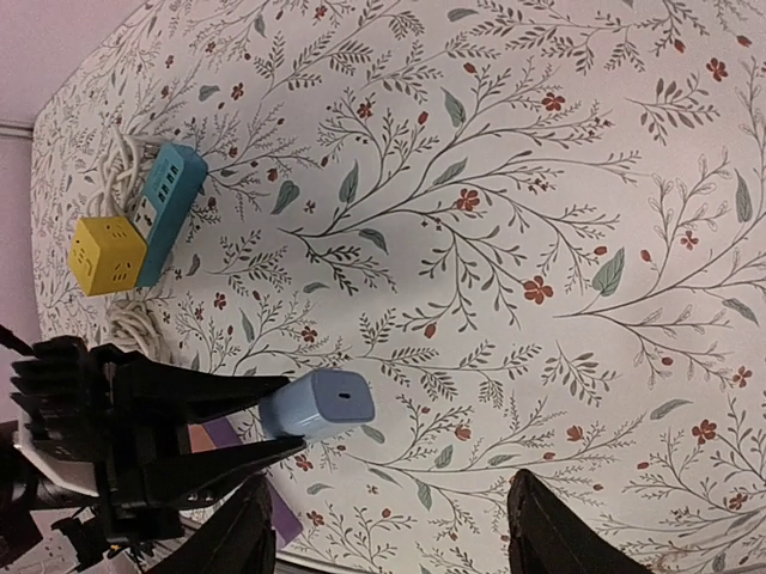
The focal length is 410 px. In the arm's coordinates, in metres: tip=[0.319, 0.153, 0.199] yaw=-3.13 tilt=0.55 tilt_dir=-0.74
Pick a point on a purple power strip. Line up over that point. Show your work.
Purple power strip: at (289, 526)
Going straight down, the gripper lands at: (503, 342)
Error right in the image ≈ -0.187 m
Error up in the image ≈ -0.196 m
Image right, in the arm's axes = (cos(yaw), sin(yaw)) = (cos(-3.13), sin(-3.13)) = (-1.000, -0.012)
Image up, in the arm's axes = (-sin(yaw), cos(yaw)) = (0.012, -1.000)
Move = error right × image right + error up × image up = -0.187 × (-1.000, -0.012) + (-0.196) × (0.012, -1.000) = (0.185, 0.198) m
Goal = tip + move = (0.319, 0.153) + (0.185, 0.198) = (0.504, 0.351) m
Length of the move = √(0.185² + 0.198²) = 0.271 m
Lined up already (within 0.02 m)? 0.271 ≥ 0.02, so no
